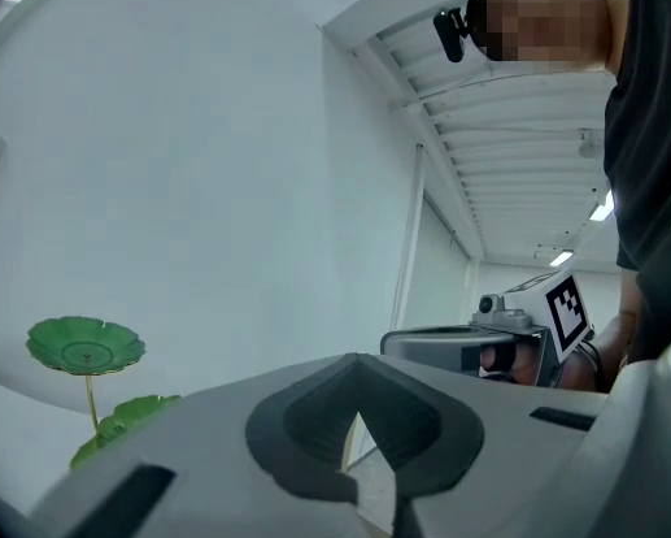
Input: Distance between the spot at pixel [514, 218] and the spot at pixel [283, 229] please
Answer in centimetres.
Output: Somewhere around 342.4 centimetres.
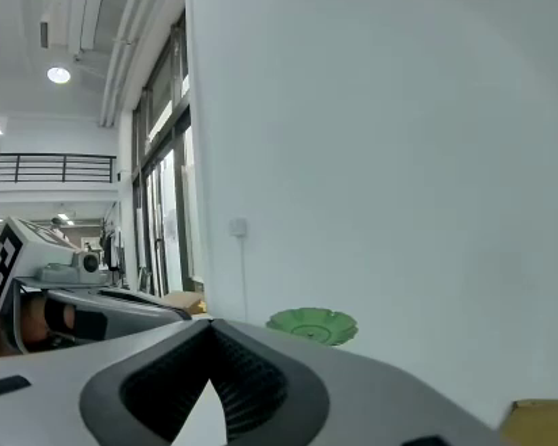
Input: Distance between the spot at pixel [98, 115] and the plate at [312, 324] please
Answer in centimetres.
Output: Somewhere around 695.5 centimetres.
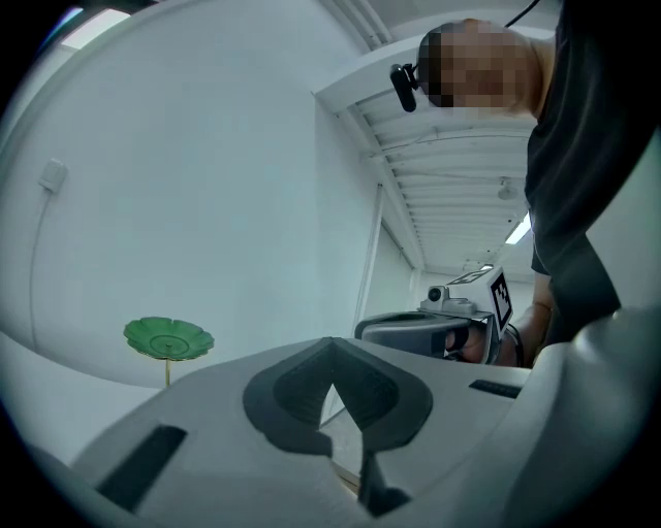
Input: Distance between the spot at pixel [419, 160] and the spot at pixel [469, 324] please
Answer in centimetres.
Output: Somewhere around 189.7 centimetres.
